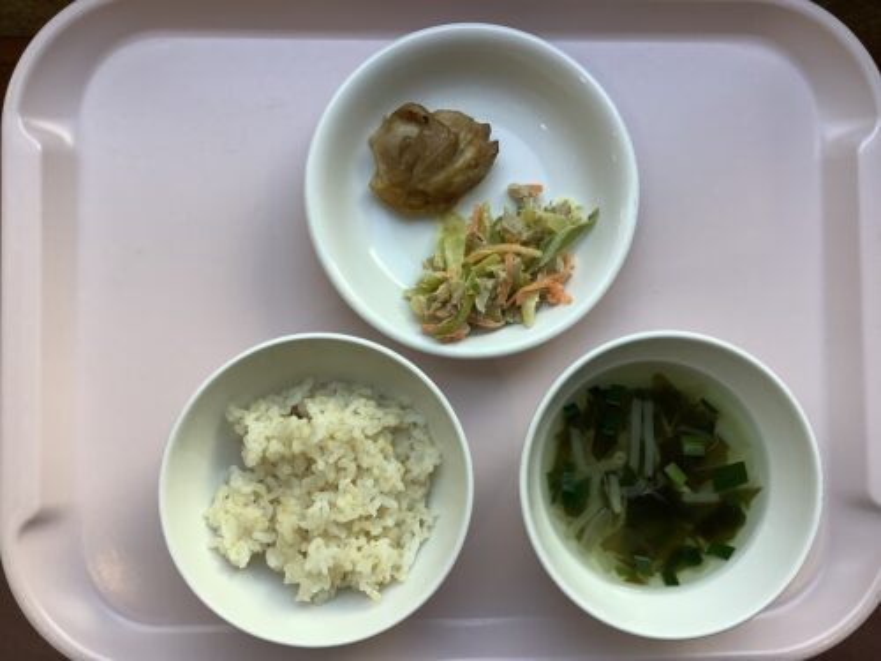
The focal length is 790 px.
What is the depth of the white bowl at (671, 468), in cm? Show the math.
Opposite edges: (669, 332), (669, 639)
Actual size ≈ 13.4 cm
Size in the image = 639 - 332 = 307 px
Depth = focal length × actual size / size in the image = 790 × 13.4 / 307 = 34.5 cm
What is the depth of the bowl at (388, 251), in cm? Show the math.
Opposite edges: (304, 190), (638, 190)
Actual size ≈ 15.2 cm
Size in the image = 638 - 304 = 334 px
Depth = focal length × actual size / size in the image = 790 × 15.2 / 334 = 36.0 cm
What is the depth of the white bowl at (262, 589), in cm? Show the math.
Opposite edges: (158, 490), (473, 490)
Actual size ≈ 13.8 cm
Size in the image = 473 - 158 = 315 px
Depth = focal length × actual size / size in the image = 790 × 13.8 / 315 = 34.6 cm
